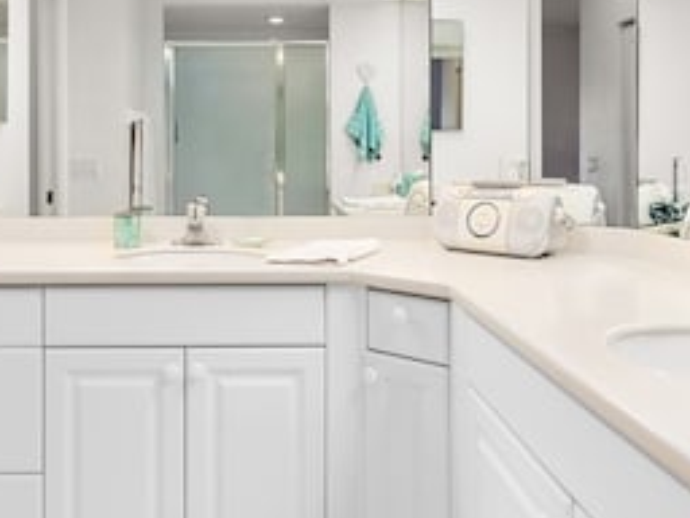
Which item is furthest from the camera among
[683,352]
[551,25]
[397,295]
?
[551,25]

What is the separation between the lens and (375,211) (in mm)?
2641

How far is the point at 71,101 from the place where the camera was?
249cm

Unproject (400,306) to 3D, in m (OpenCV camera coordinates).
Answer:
(0.12, 0.10, 1.93)

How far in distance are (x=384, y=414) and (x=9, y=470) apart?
87 centimetres

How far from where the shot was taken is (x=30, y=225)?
2.50 meters

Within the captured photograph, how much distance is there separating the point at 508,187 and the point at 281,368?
35.1 inches

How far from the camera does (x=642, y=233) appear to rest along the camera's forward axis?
2254 mm

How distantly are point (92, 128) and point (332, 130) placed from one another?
0.74 m

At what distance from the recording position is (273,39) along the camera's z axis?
256 cm

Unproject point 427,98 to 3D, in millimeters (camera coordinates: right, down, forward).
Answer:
(248, -501, 2598)

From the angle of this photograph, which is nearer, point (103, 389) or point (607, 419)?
point (607, 419)

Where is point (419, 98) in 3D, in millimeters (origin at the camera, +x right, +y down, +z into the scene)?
(224, -504, 2609)

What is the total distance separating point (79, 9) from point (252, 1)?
537 millimetres

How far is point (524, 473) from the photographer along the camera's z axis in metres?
1.41

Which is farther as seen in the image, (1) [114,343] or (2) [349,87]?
(2) [349,87]

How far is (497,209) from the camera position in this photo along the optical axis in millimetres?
2318

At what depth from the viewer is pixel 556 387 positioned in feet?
4.03

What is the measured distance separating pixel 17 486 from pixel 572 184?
1.66 metres

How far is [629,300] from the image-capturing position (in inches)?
65.4

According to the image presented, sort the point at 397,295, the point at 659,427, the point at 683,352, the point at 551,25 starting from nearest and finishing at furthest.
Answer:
1. the point at 659,427
2. the point at 683,352
3. the point at 397,295
4. the point at 551,25

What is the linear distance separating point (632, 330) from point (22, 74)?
1.92 meters

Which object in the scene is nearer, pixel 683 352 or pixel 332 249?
pixel 683 352
